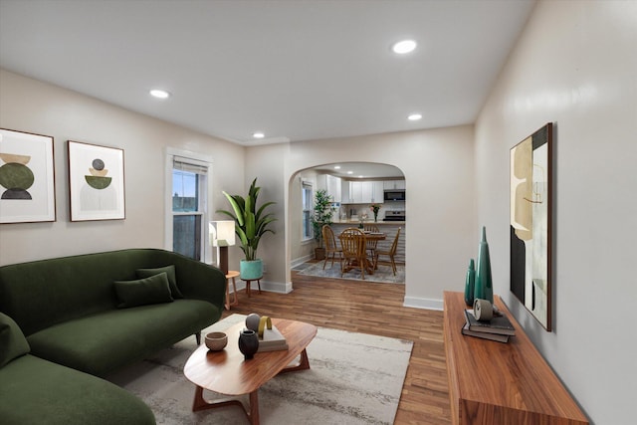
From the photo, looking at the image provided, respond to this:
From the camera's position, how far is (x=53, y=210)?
101 inches

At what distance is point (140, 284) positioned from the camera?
277cm

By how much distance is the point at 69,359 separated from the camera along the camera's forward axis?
1.92 m

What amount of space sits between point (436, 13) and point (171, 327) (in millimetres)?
2862

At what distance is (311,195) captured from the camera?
25.8 ft

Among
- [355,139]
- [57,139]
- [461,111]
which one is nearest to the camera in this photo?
[57,139]

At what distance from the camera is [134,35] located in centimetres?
183

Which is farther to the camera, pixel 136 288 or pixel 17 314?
pixel 136 288

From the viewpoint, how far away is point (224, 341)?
2.04 metres

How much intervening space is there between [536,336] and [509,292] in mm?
546

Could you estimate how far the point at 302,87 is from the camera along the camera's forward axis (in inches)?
104

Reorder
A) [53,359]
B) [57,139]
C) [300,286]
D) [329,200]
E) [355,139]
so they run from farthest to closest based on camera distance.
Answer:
[329,200], [300,286], [355,139], [57,139], [53,359]

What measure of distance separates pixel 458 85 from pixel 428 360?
2418 millimetres

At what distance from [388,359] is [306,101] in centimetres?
256

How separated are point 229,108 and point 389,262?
5.17m

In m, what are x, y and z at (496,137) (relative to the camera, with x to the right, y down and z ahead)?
(1.42, -0.60, 2.41)

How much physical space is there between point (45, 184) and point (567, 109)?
351 centimetres

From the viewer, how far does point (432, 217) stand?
403 cm

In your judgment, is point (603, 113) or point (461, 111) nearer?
point (603, 113)

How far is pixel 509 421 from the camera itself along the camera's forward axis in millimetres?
1016

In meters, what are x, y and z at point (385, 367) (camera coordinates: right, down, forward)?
(0.57, 1.32, 2.55)

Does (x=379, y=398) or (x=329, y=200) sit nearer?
(x=379, y=398)

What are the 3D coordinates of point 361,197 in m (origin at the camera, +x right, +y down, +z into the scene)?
(1.42, -0.49, 9.88)
